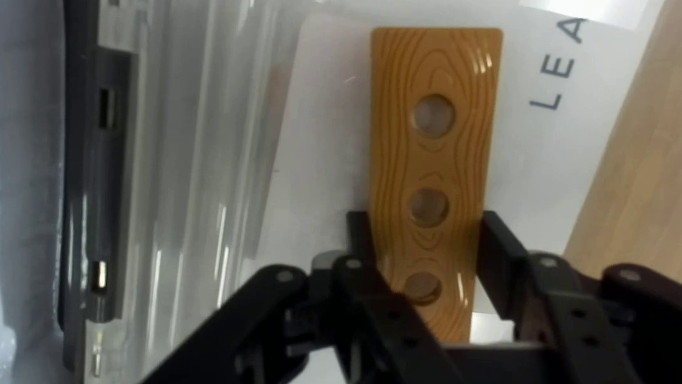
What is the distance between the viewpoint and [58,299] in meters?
0.156

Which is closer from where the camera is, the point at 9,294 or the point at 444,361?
the point at 444,361

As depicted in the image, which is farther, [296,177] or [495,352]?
[296,177]

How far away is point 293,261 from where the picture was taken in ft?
0.538

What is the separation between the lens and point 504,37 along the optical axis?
0.147 meters

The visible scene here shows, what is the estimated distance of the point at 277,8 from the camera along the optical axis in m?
0.139

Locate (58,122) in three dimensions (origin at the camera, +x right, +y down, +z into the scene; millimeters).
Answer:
(-82, -20, 135)

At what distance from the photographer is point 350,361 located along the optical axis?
4.42 inches

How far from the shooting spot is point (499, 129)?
0.513 feet

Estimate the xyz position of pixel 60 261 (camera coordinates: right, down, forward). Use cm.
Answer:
(-9.1, 2.2, 15.0)

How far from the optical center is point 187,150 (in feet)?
0.476

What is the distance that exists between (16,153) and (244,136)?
0.061 metres

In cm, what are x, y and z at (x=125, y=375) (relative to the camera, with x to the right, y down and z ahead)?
(-6.7, 5.7, 14.5)

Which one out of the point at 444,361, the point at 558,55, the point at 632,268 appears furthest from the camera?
the point at 558,55

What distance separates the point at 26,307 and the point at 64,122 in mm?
59

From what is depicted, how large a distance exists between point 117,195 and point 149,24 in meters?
0.044

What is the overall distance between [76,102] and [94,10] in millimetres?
27

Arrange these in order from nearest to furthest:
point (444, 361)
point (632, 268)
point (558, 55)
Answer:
point (444, 361) < point (632, 268) < point (558, 55)

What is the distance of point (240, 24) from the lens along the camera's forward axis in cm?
13.8

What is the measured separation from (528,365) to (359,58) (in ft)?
0.322

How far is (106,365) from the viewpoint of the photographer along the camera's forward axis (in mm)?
139

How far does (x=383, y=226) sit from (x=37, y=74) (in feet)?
0.355

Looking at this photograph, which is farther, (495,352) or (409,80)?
(409,80)
